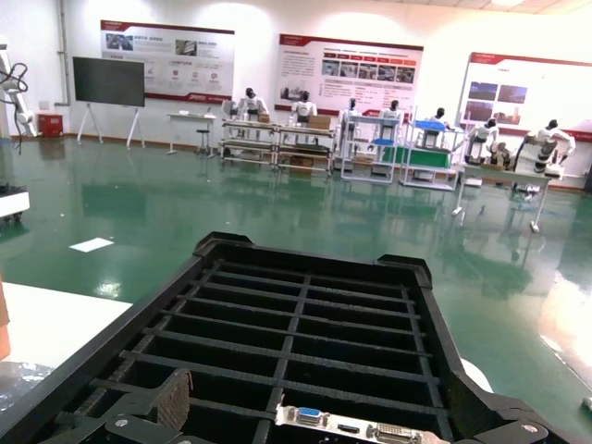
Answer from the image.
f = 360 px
<question>Let me know the depth of pixel <114, 255>. Measure in metres. Round it.</question>
<answer>2.5 m</answer>
<question>Need depth of pixel <458, 116> from the camera. Measure in metres. Round it.</question>
<answer>6.3 m</answer>
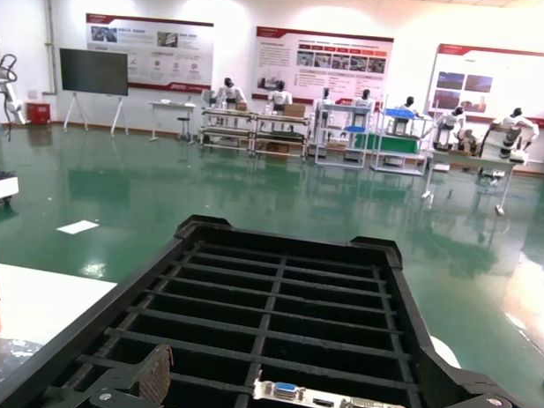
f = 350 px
<question>Let me know the depth of pixel <226, 43>. Measure in metres. Round it.</question>
<answer>6.4 m</answer>
<question>Need depth of pixel <381, 324> from the camera. Measure in metres. Round it.</question>
<answer>0.4 m</answer>
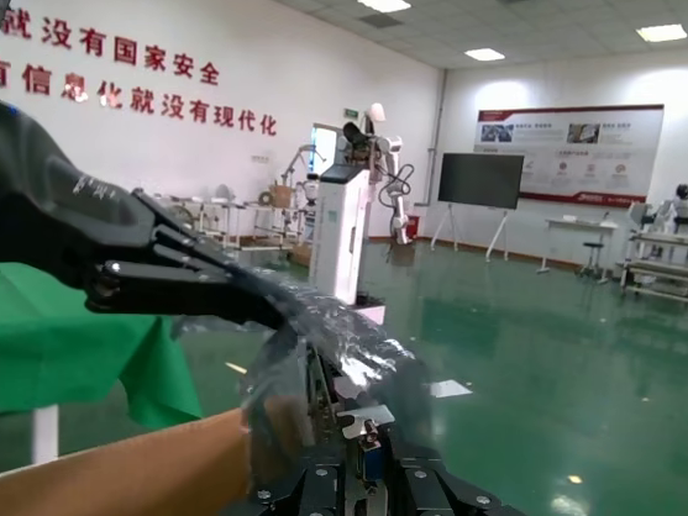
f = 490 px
<question>Let me know the depth of pixel <89, 337>. Measure in metres. Round it.</question>
<answer>0.8 m</answer>
<question>Need depth of pixel <465, 206> from the camera. Measure in metres. Round it.</question>
<answer>7.6 m</answer>
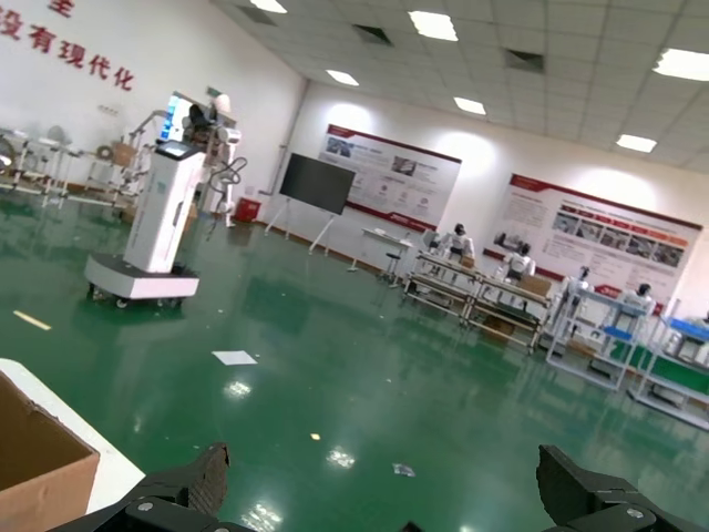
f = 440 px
<question>Let me know the depth of pixel <399, 167>. Measure in metres. Round it.</question>
<answer>7.9 m</answer>
<question>Need depth of pixel <472, 306> from the camera. Measure in metres. Round it.</question>
<answer>6.5 m</answer>
